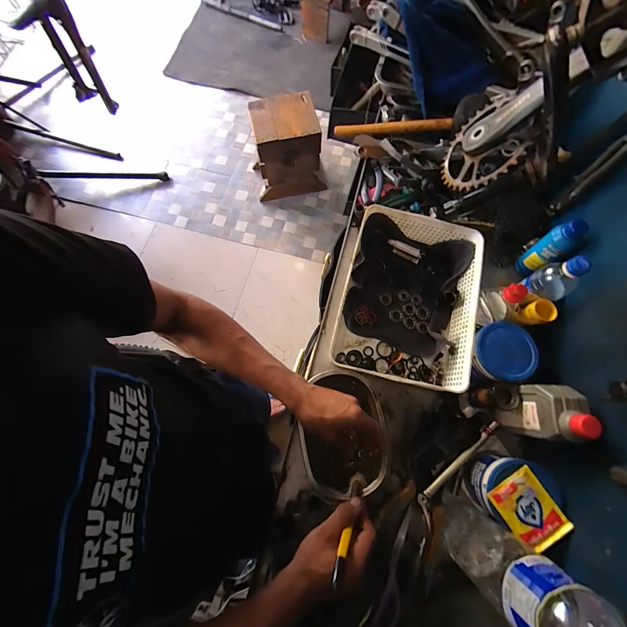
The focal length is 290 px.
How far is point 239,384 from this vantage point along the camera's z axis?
63.1 centimetres

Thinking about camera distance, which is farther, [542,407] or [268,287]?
[268,287]

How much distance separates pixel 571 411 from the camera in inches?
16.09

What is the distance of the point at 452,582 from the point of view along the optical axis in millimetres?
482

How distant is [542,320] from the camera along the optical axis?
20.20 inches

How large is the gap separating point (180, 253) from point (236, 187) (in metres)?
0.511

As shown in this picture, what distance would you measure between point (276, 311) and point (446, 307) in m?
1.066

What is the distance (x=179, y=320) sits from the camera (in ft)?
1.324

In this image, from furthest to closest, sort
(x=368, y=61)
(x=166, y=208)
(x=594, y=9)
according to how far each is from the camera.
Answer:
(x=166, y=208)
(x=368, y=61)
(x=594, y=9)

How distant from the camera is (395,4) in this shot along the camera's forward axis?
59.0 centimetres

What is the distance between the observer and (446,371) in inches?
22.45

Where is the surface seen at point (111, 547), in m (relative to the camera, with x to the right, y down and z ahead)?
(-0.151, 0.175, 0.217)

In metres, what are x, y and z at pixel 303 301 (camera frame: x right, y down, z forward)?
(-0.054, -0.065, 1.542)

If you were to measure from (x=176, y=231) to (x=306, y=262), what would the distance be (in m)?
0.750

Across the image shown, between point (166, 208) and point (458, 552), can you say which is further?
point (166, 208)

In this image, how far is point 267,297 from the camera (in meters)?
1.546

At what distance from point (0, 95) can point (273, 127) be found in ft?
5.972

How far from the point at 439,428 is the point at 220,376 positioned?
425mm

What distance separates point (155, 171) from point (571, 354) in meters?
1.973

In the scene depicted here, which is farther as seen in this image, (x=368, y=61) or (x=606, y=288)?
(x=368, y=61)

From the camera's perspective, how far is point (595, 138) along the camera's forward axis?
53.6cm

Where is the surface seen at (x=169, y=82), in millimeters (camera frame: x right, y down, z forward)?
(-937, -1508, 1894)

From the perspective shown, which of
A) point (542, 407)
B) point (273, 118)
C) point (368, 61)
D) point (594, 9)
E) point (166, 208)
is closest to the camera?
point (594, 9)
